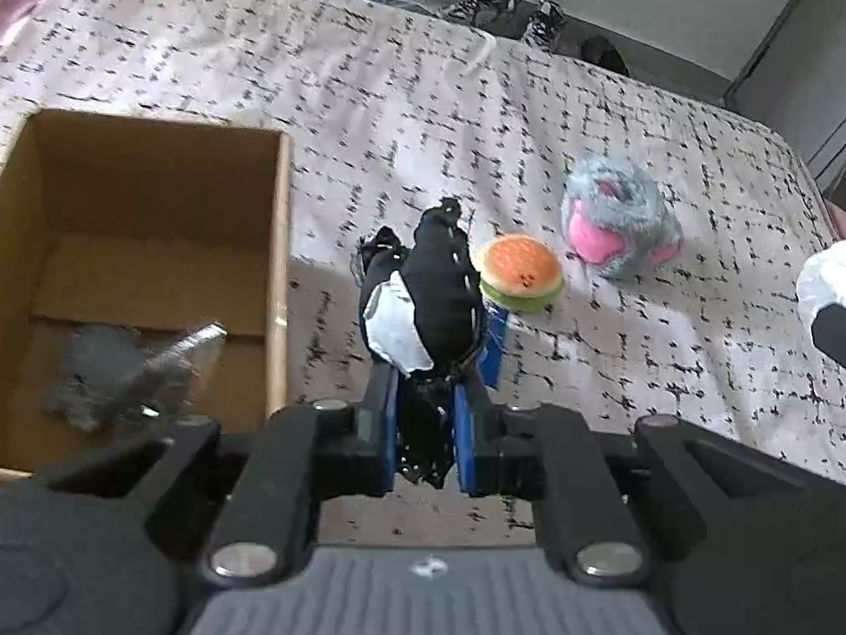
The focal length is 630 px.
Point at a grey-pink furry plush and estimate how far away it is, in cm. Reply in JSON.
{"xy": [617, 218], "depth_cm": 43.0}
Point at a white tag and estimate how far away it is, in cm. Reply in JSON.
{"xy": [398, 328], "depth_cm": 13.8}
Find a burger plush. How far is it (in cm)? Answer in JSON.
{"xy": [518, 273], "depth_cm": 40.1}
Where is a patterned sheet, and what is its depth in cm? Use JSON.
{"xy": [269, 71], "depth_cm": 50.6}
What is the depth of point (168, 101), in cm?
45.0
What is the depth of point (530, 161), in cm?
52.2
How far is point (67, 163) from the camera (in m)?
0.31
